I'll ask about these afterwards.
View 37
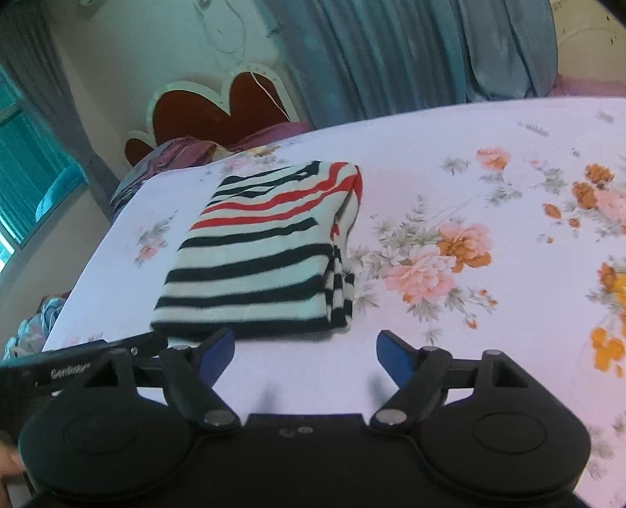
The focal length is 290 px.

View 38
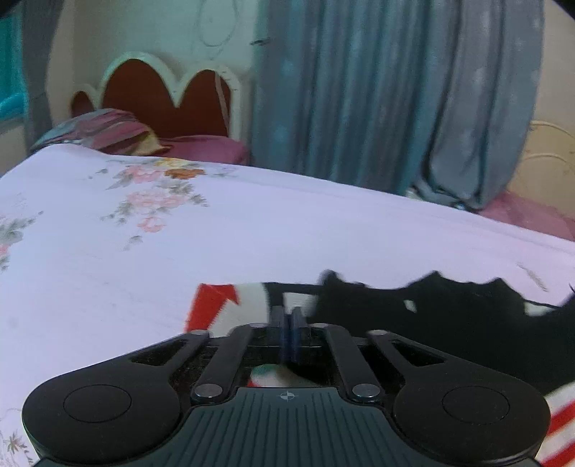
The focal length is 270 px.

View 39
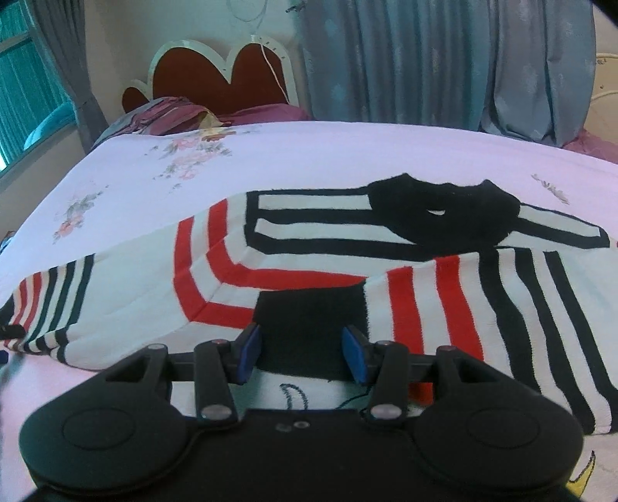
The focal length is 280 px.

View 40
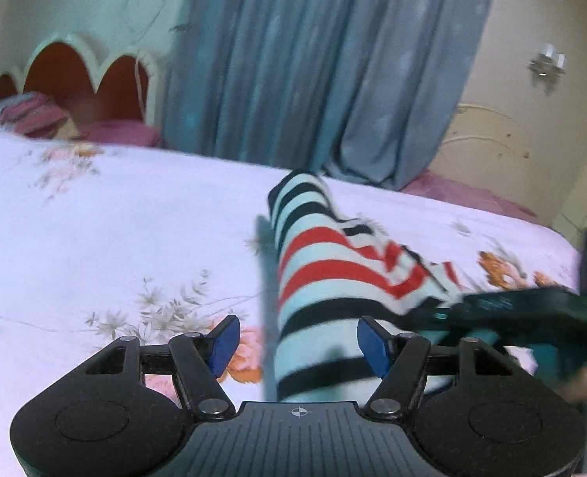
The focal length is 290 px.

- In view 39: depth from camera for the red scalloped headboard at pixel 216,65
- Looks like 131.1 cm.
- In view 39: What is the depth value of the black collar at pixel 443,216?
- Close to 23.2 cm.
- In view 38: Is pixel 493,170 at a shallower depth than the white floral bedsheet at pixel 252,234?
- No.
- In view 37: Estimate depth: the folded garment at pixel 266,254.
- 28.9 cm.
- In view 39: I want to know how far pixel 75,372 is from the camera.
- Roughly 18.3 cm.
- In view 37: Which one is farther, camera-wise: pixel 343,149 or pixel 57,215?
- It would be pixel 57,215.
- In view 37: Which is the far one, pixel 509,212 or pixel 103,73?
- It would be pixel 103,73.
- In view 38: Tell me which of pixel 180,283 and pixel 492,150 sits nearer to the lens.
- Pixel 180,283 is nearer the lens.
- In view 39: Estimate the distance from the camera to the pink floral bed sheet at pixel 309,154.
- Approximately 35.8 cm.
